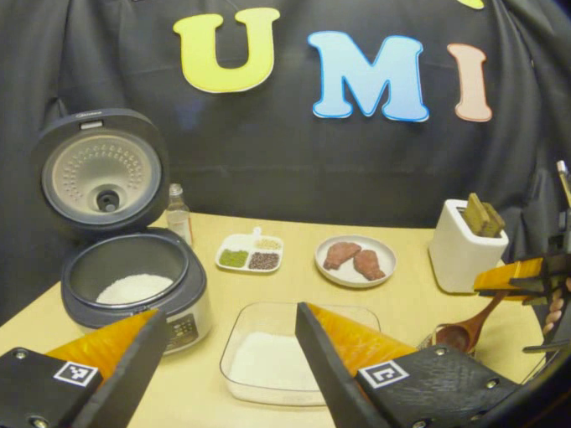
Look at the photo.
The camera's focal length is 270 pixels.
| pixel <60, 23>/pixel <350, 364> closer to camera | pixel <350, 364> |
| shallower of pixel <159, 102> and the rice cooker at pixel <136, 285> | rice cooker at pixel <136, 285> |
| pixel <168, 312> to the rice cooker at pixel <136, 285> dist (centimetres) | 21 |
